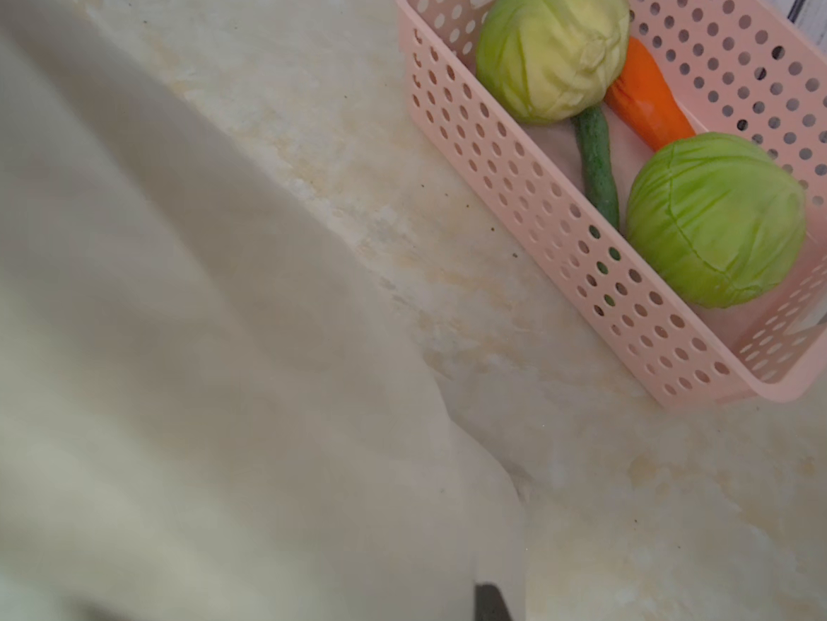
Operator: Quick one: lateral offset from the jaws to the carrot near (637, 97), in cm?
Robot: Right by 12.9 centimetres
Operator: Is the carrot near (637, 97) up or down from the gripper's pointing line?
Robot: Up
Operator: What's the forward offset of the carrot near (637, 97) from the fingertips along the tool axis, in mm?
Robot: Approx. 303 millimetres
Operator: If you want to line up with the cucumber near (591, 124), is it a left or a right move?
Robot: Right
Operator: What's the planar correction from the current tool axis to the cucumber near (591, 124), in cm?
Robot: Right by 9.2 centimetres; up by 5.8 centimetres
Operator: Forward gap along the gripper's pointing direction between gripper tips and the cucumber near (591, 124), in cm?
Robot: Approx. 28.0 centimetres
